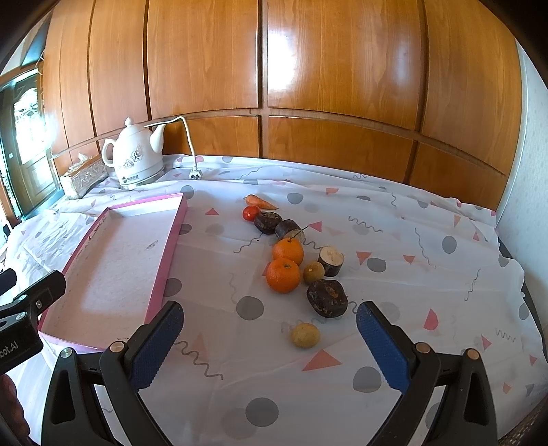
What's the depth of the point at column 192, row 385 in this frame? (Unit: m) That's 0.147 m.
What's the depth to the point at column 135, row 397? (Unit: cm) It's 4.0 cm away.
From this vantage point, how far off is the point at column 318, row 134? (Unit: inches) The camera is 17.9 in from the point at column 318, row 134.
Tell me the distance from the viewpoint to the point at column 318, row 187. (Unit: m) Roughly 0.396 m from the viewpoint.
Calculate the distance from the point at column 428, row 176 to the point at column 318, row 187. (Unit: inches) I get 12.9 in.
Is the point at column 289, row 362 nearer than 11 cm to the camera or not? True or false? False
